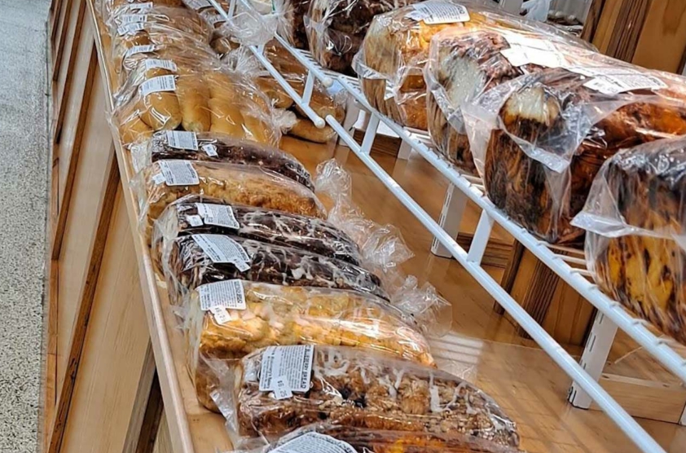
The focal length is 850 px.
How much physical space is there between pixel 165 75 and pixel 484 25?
92cm

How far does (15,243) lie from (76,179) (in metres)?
0.51

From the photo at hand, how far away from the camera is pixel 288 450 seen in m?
0.71

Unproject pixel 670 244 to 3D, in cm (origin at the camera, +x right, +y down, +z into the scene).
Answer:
(23, 1, 59)

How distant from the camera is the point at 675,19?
4.26 feet

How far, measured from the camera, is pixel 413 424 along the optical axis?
2.69 feet

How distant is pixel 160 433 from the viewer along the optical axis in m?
1.18

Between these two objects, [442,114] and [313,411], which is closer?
[313,411]

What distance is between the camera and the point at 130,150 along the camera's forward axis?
1661 millimetres

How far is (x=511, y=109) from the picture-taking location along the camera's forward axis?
82cm

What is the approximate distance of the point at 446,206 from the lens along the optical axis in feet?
5.84

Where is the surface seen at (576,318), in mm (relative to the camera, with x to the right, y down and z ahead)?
(392, 155, 1426)

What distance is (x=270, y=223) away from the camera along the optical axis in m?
1.23

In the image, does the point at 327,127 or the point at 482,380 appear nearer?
the point at 482,380

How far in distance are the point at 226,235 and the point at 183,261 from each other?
10cm

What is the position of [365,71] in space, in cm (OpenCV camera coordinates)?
(3, -22, 123)

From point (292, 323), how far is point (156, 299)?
0.89 feet

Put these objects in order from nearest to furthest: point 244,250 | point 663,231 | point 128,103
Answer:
point 663,231 < point 244,250 < point 128,103

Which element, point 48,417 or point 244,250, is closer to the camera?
point 244,250

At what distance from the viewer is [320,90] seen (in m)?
2.30

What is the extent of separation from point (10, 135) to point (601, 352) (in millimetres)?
3490

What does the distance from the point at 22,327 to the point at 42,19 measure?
4397 millimetres

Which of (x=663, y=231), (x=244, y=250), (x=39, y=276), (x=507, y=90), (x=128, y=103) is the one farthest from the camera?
(x=39, y=276)
